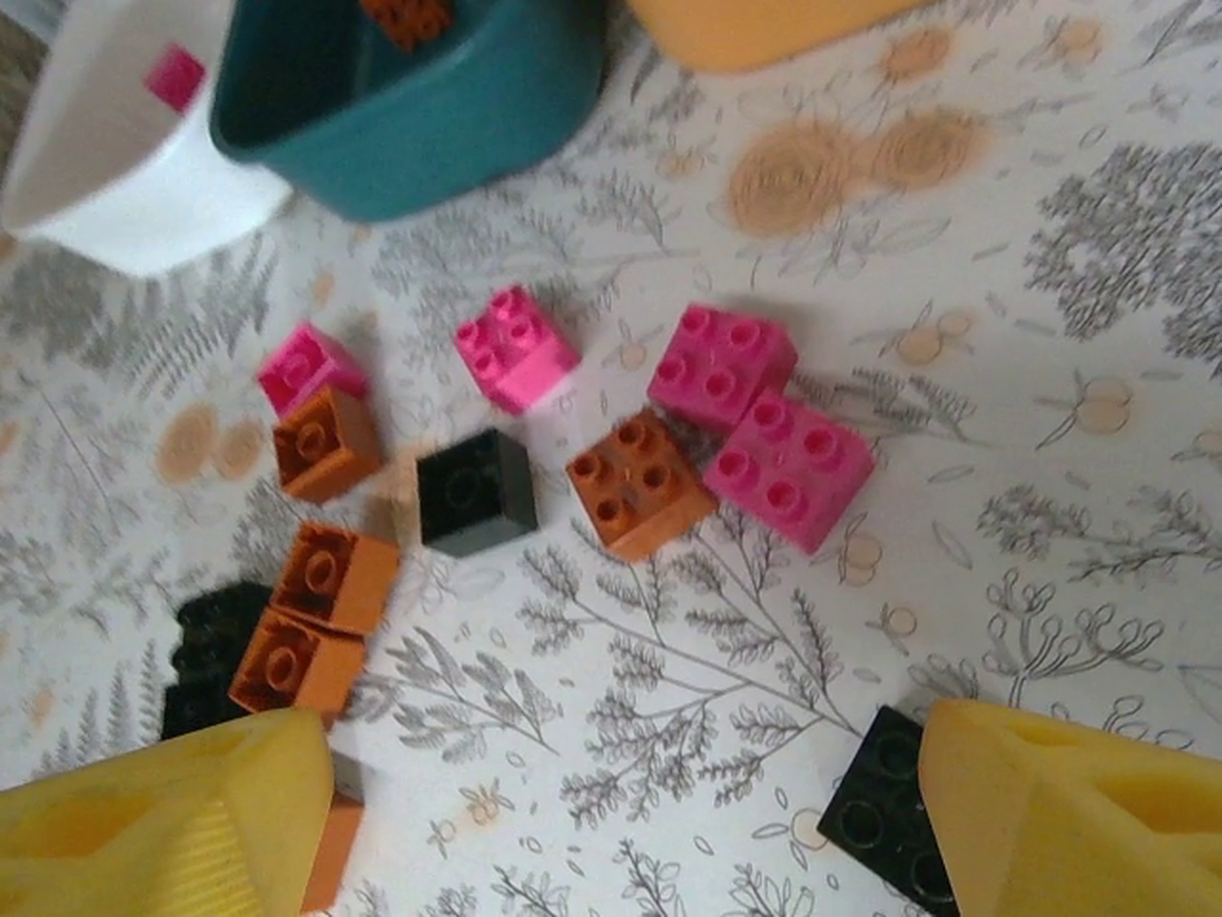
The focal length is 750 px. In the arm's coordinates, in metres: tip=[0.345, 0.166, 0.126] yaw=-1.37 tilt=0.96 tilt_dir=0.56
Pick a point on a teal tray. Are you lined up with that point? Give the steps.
Teal tray: pixel (384, 132)
Going straight down, the gripper lands at: (822, 768)
Error right in the image ≈ -0.116 m
Error up in the image ≈ 0.213 m
Image right, in the arm's axes = (cos(yaw), sin(yaw)) = (cos(-1.37), sin(-1.37)) = (0.199, -0.980)
Image up, in the arm's axes = (-sin(yaw), cos(yaw)) = (0.980, 0.199)
Move = error right × image right + error up × image up = -0.116 × (0.199, -0.980) + 0.213 × (0.980, 0.199) = (0.186, 0.156) m
New position = tip + move = (0.345, 0.166) + (0.186, 0.156) = (0.531, 0.322) m
Length of the move = √(0.186² + 0.156²) = 0.243 m
Lined up (within 0.02 m)? 0.243 ≥ 0.02, so no
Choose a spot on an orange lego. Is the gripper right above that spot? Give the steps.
Orange lego: pixel (642, 495)
Going straight down, the gripper lands at: (822, 768)
Error right in the image ≈ -0.035 m
Error up in the image ≈ 0.072 m
Image right, in the arm's axes = (cos(yaw), sin(yaw)) = (cos(-1.37), sin(-1.37)) = (0.199, -0.980)
Image up, in the arm's axes = (-sin(yaw), cos(yaw)) = (0.980, 0.199)
Move = error right × image right + error up × image up = -0.035 × (0.199, -0.980) + 0.072 × (0.980, 0.199) = (0.064, 0.049) m
New position = tip + move = (0.345, 0.166) + (0.064, 0.049) = (0.409, 0.215) m
Length of the move = √(0.064² + 0.049²) = 0.081 m
Lined up (within 0.02 m)? 0.081 ≥ 0.02, so no
